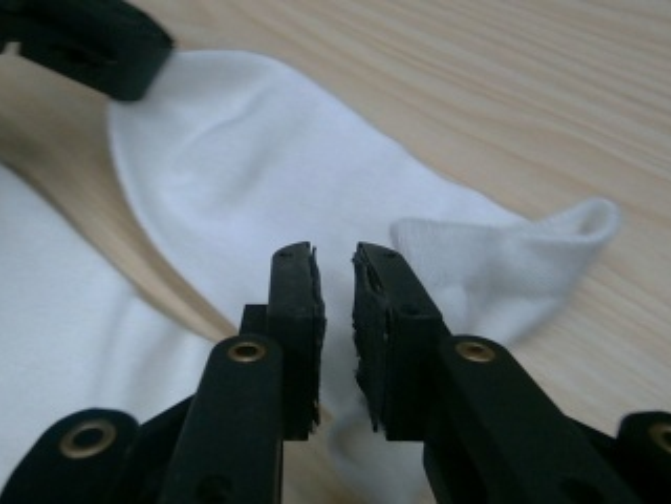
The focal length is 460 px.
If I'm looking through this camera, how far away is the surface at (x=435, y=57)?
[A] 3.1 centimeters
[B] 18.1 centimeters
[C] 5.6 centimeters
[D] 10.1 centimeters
[B]
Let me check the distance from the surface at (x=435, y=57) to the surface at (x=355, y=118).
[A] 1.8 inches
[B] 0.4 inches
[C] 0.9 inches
[A]
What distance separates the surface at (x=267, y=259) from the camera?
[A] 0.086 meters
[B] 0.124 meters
[B]
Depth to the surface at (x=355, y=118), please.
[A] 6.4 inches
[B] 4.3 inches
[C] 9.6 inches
[A]
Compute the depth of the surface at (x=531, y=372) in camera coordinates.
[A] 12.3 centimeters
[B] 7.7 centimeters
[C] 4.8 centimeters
[A]
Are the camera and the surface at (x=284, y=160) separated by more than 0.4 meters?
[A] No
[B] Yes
[A]
